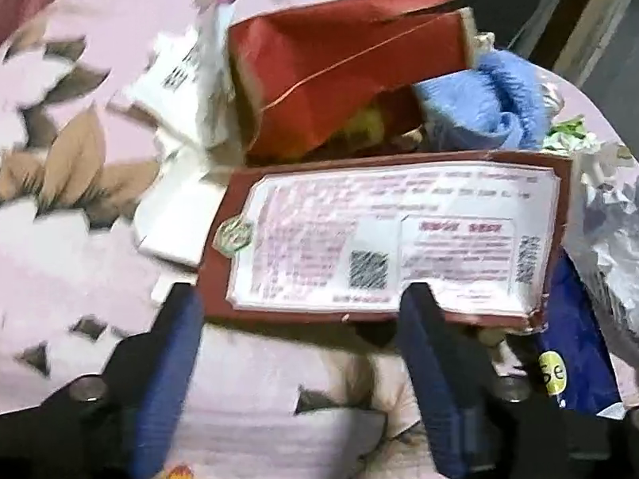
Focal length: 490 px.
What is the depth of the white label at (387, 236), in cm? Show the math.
Physical size ≈ 4.4 cm
Edge pixels: (385, 313), (390, 165)
Apparent size = √((390 - 385)² + (313 - 165)²) = 148 px
Distance = focal length × physical size / apparent size = 490 × 4.4 / 148 = 14.6 cm
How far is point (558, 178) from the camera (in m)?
0.13
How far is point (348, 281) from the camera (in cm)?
13.8
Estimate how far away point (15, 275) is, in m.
0.13
